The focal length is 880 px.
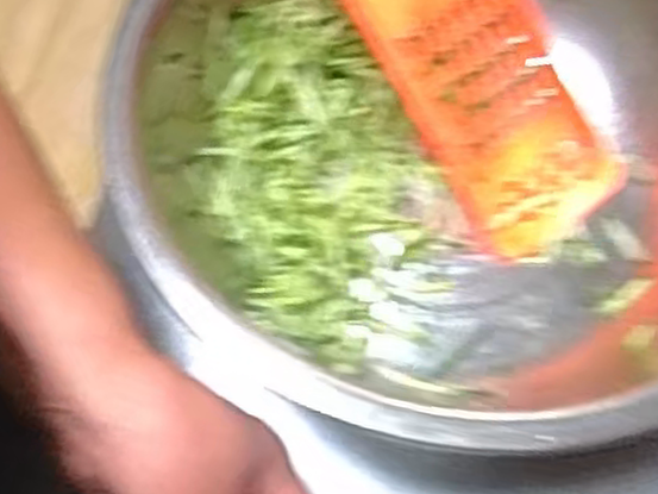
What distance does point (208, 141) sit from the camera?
0.49 m

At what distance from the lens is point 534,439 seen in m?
0.34

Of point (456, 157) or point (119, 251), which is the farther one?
point (456, 157)

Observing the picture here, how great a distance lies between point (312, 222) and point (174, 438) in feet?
0.61

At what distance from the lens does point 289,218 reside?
487 millimetres

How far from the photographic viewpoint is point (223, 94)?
493 millimetres

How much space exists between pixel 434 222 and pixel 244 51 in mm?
145

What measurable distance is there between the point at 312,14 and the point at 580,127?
0.541 ft

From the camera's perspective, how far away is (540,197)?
0.48m

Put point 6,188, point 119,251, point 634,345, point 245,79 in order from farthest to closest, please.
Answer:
point 245,79
point 634,345
point 119,251
point 6,188

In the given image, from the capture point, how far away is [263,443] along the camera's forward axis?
35.3 cm

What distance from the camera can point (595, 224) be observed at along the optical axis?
0.50 m

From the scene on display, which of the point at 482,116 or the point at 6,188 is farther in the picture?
the point at 482,116

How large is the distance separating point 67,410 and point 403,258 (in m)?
0.22

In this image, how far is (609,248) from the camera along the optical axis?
0.50 meters

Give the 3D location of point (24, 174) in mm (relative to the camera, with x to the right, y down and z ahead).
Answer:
(-114, -27, 328)

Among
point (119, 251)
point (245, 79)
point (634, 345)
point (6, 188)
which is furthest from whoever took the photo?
point (245, 79)

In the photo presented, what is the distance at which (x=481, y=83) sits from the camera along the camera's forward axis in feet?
1.54

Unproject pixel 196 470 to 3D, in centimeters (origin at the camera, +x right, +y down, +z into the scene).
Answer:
(-4.8, 8.1, 33.0)

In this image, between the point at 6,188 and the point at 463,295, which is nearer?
the point at 6,188

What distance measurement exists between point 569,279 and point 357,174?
0.13 metres

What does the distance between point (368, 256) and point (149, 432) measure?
0.19 meters

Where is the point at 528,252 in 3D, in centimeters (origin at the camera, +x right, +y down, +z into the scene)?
(11.1, 0.3, 49.2)
